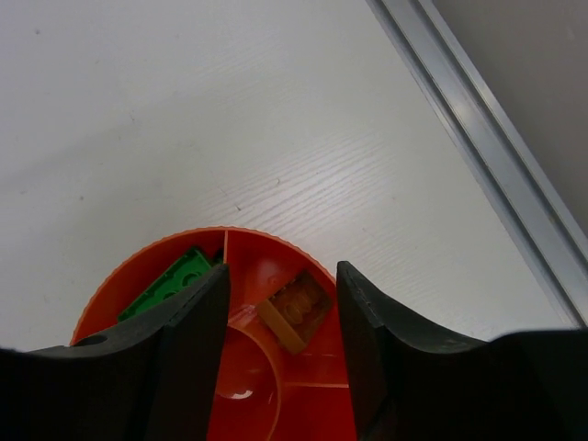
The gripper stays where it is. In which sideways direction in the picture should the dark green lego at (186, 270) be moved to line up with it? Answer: right
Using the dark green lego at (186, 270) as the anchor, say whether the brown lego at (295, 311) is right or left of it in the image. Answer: right
